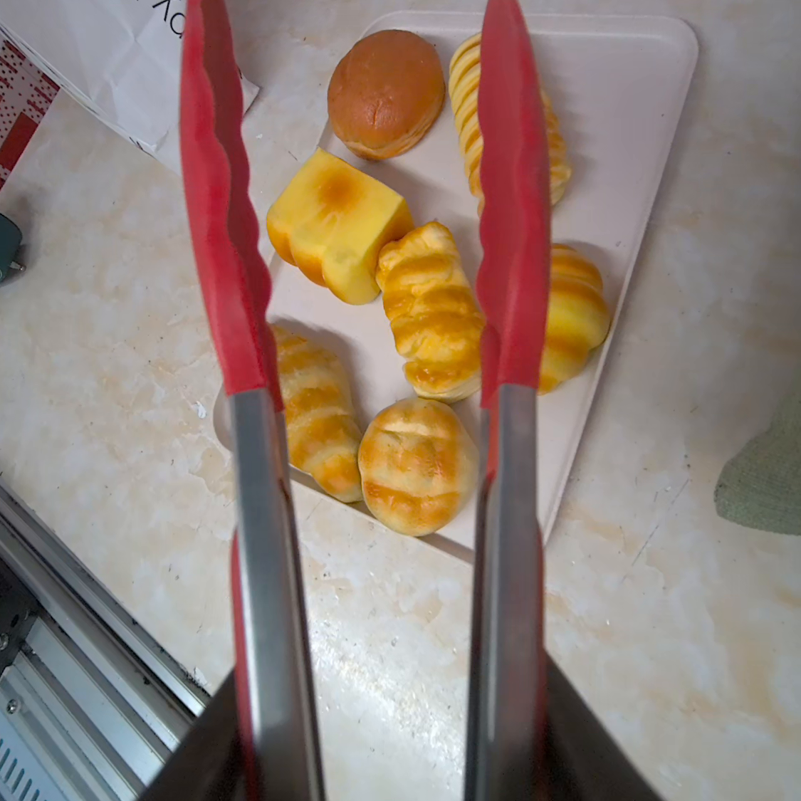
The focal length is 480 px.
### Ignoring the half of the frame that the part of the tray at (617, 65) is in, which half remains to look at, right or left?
left

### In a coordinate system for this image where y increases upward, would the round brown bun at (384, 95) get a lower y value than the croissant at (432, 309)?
no

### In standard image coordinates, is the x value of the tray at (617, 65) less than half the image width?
no

